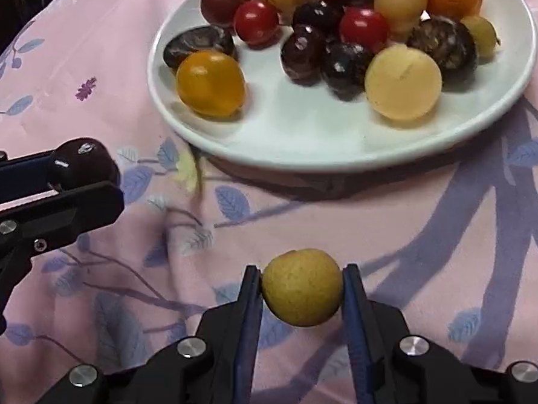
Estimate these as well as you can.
Which side of the dark brown round fruit at x=206, y=37 is the small yellow fruit at x=303, y=280 not on, left or right? Answer: left
If I want a cropped picture showing the small yellow fruit at x=303, y=280 without the dark brown round fruit at x=206, y=37, should I cut from the right or left side? Answer: left
